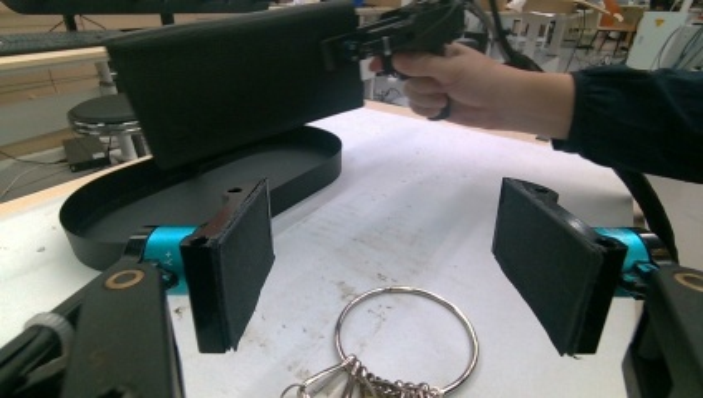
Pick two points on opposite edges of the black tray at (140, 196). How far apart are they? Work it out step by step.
Actual span ~ 28.4 cm
Edge pixels: (67, 233), (341, 146)
Span in pixels = sqrt((341 - 67)**2 + (233 - 146)**2) = 287 px
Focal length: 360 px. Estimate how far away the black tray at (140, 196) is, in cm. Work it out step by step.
Distance = focal length * actual span / span in pixels = 360 * 28.4 / 287 = 35.6 cm
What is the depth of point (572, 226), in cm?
7.6
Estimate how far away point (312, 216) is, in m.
0.345
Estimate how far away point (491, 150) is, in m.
0.502
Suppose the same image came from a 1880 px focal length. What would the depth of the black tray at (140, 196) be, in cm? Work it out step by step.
Distance = focal length * actual span / span in pixels = 1880 * 28.4 / 287 = 186.0 cm
